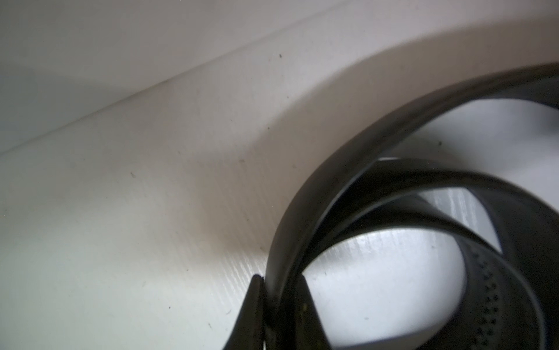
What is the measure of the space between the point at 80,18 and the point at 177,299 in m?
0.15

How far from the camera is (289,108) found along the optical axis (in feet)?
0.29

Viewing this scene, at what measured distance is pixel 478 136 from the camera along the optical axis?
82 millimetres

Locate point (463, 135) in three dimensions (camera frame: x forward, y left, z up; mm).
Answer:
(83, -79, 15)

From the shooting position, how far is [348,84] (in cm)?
8.4

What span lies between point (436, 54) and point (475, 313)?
120mm

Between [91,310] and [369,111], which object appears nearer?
[369,111]

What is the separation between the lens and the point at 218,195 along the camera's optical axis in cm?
10.4

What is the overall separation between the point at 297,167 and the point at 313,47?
0.05 meters

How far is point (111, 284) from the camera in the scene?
125mm

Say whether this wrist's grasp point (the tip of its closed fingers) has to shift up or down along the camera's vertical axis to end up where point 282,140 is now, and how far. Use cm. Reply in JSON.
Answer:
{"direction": "up", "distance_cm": 6.5}

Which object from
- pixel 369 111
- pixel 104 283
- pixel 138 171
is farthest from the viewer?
pixel 104 283

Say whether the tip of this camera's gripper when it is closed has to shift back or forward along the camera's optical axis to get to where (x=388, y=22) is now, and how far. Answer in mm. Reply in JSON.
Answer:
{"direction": "back", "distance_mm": 19}

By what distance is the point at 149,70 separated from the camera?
93 mm

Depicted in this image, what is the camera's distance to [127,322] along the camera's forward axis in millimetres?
131

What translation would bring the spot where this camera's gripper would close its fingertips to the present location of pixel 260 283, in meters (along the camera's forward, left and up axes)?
(-0.013, 0.008, 0.007)

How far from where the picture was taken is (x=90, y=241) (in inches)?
4.71

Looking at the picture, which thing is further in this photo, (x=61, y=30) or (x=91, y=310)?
(x=91, y=310)

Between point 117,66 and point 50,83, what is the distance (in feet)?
0.13

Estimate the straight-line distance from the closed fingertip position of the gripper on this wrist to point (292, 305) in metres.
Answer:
0.03

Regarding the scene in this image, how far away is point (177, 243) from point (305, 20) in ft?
0.41

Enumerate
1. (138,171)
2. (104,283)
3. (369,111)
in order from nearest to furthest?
(369,111) < (138,171) < (104,283)

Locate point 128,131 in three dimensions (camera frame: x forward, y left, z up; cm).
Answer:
(10.1, 7.8, 2.1)

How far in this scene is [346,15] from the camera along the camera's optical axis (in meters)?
0.08

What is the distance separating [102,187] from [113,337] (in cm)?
10.4

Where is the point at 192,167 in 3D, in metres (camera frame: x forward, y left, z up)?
(0.102, 0.045, 0.003)
